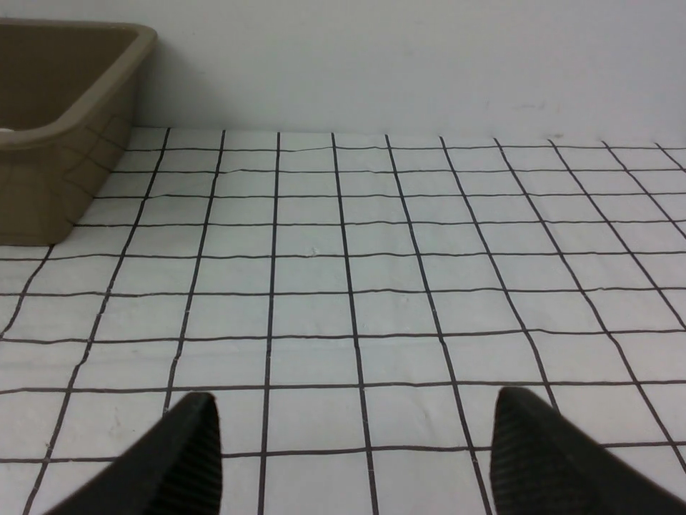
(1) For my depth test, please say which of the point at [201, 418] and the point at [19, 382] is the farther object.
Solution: the point at [19, 382]
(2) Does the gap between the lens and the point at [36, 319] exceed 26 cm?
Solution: yes
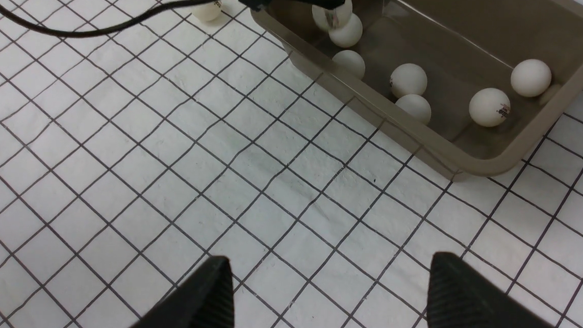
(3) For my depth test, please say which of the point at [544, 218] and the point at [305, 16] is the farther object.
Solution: the point at [305, 16]
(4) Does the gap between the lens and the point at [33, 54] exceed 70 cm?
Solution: no
